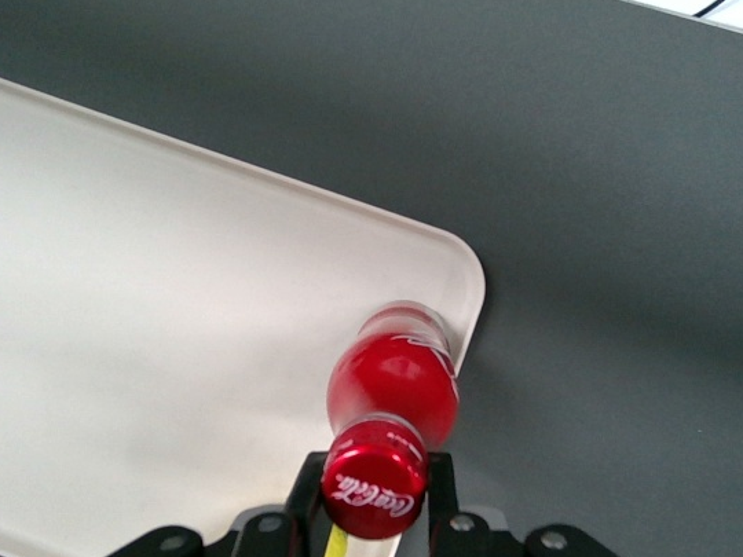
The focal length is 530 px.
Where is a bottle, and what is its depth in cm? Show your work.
Pixel: (391, 396)
Edge pixels: (329, 416), (453, 424)
Apparent span = √((453 - 329)² + (424 - 416)²) = 124 px
True span ≈ 4.6 cm
Depth = focal length × true span / apparent span = 530 × 4.6 / 124 = 19.7 cm
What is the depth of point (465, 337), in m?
0.318
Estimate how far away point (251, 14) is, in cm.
33.2
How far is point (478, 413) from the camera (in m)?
0.321
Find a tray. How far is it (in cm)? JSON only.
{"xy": [165, 296], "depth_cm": 32.6}
